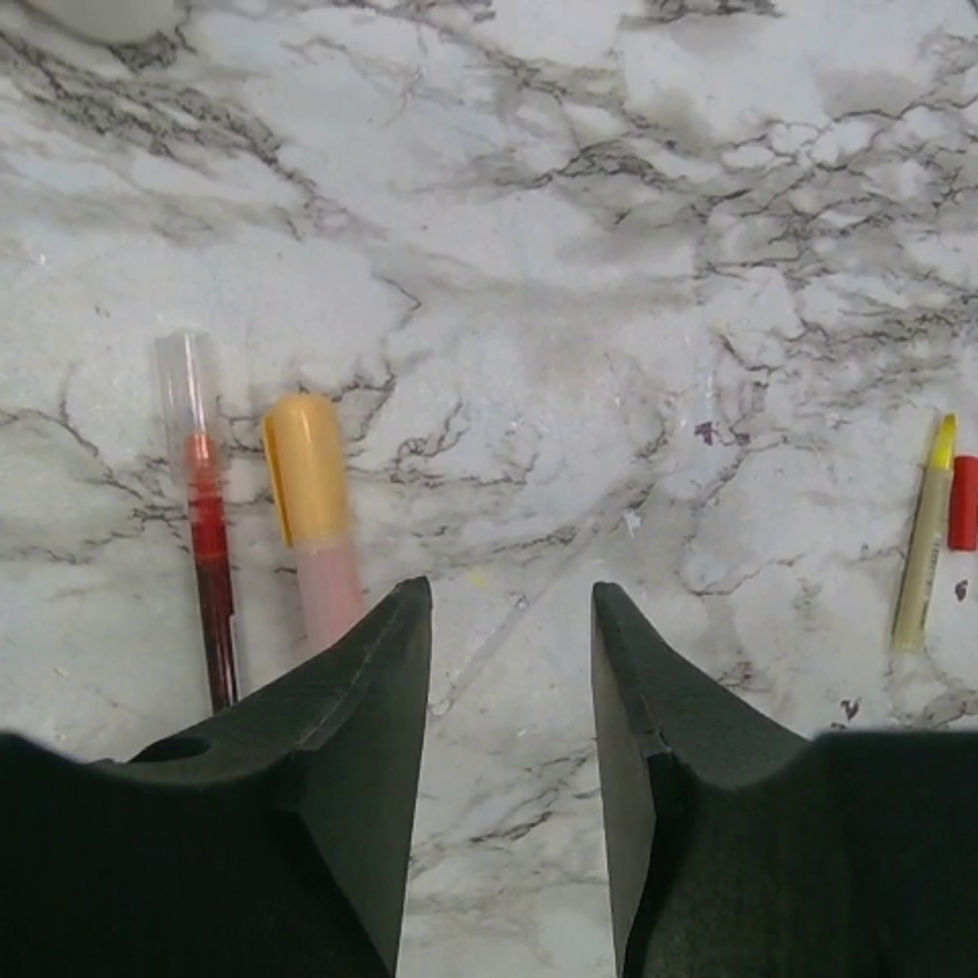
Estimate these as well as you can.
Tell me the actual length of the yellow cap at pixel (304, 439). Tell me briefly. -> Somewhere around 4.2 cm.
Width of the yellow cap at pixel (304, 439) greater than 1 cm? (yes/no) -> yes
